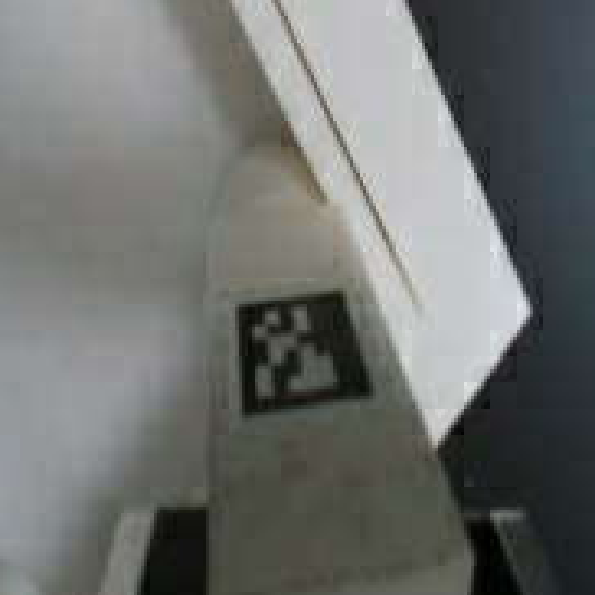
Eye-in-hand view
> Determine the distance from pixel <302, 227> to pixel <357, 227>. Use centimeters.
approx. 2.4 centimetres
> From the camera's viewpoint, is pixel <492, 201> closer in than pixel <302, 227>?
no
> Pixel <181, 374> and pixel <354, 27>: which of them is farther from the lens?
pixel <181, 374>
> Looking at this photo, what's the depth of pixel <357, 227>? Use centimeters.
approx. 12.3 centimetres
